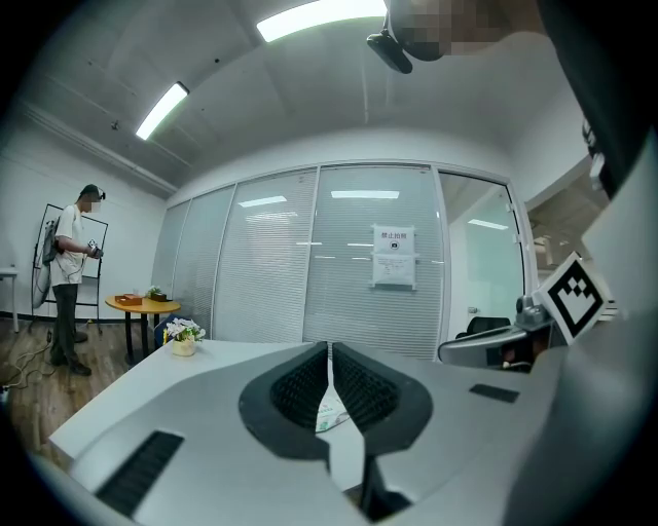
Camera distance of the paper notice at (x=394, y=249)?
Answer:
Maybe 1185 mm.
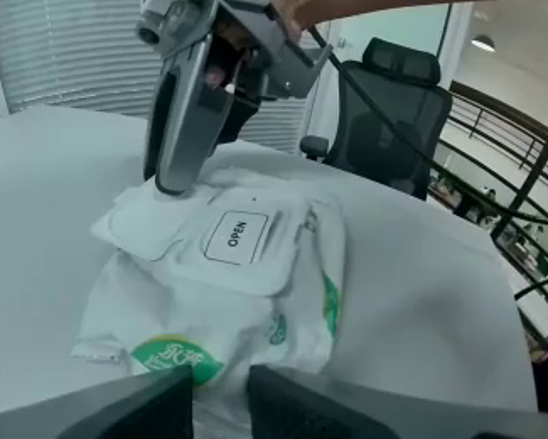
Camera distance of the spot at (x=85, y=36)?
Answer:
Maybe 501 mm.
